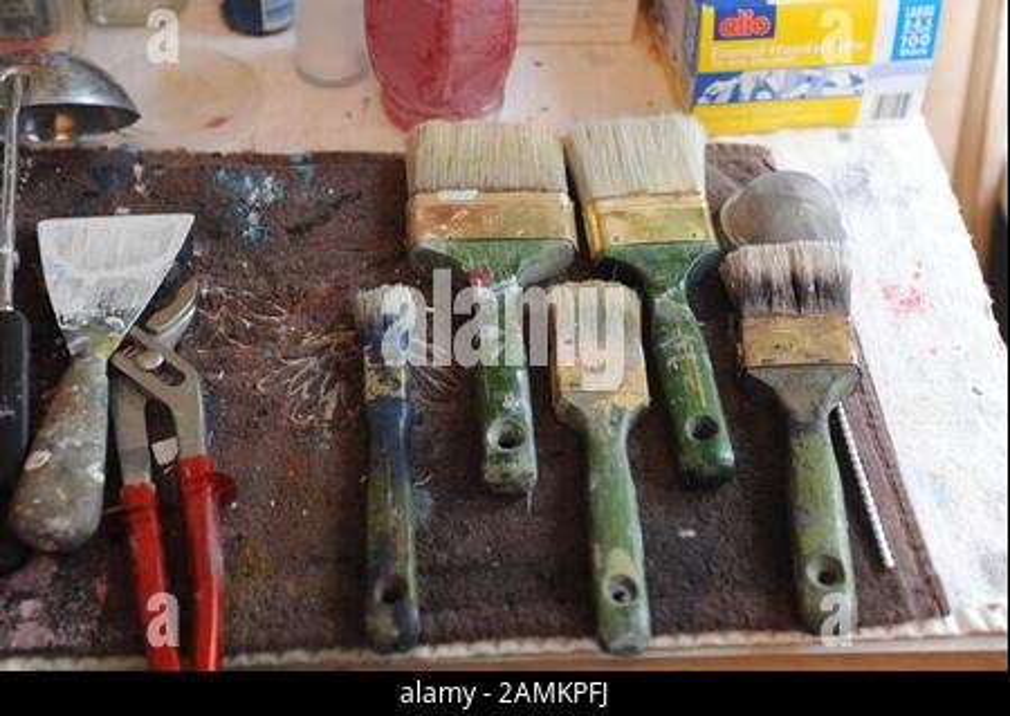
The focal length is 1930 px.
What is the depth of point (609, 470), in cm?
99.1
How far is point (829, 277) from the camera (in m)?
1.050
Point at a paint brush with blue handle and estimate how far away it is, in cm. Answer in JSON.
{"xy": [389, 465], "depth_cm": 99.2}
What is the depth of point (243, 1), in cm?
126.9
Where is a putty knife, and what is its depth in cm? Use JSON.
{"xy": [93, 331], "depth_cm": 104.3}
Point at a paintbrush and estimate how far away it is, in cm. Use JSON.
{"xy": [809, 396], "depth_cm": 101.9}
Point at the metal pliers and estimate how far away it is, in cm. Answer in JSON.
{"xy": [198, 488], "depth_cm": 98.4}
